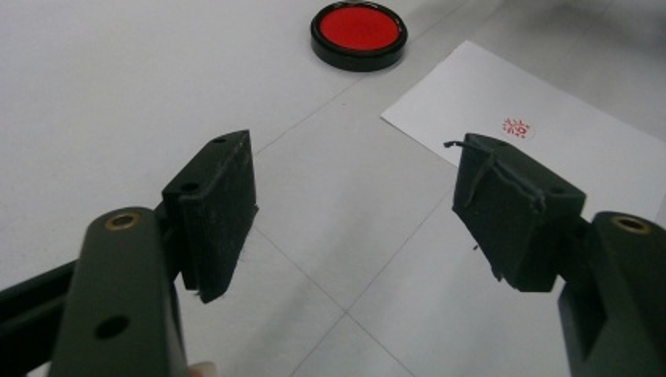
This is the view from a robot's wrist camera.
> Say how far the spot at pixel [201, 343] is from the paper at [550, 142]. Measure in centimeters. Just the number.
21.4
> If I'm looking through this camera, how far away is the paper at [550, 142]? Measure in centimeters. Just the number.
20.3
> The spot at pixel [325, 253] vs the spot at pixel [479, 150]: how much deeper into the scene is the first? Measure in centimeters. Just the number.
6.4
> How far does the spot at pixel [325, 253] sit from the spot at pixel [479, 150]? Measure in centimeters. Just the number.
8.7
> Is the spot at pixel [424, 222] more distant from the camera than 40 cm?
No.
